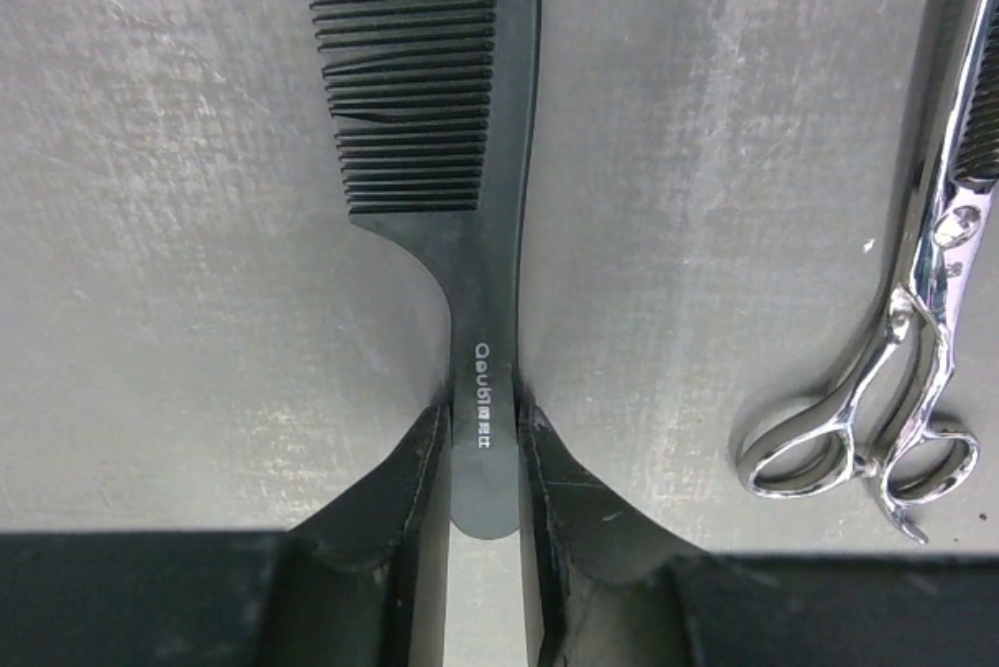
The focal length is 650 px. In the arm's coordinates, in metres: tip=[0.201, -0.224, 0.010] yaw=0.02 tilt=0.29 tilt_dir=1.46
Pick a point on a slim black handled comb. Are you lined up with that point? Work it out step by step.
Slim black handled comb: at (427, 27)
Going straight down, the gripper lands at: (484, 423)
Offset right in the picture ≈ -0.007 m
Offset up in the picture ≈ 0.083 m
Picture right, in the arm's axes = (cos(yaw), sin(yaw)) = (cos(0.02), sin(0.02)) = (1.000, 0.020)
Picture up, in the arm's axes = (-sin(yaw), cos(yaw)) = (-0.020, 1.000)
Move = offset right × picture right + offset up × picture up = -0.007 × (1.000, 0.020) + 0.083 × (-0.020, 1.000) = (-0.009, 0.083) m
Goal = tip + move = (0.201, -0.224) + (-0.009, 0.083) = (0.192, -0.141) m
Length of the move = √((-0.009)² + 0.083²) = 0.083 m
Lined up (within 0.02 m)? 0.083 ≥ 0.02, so no
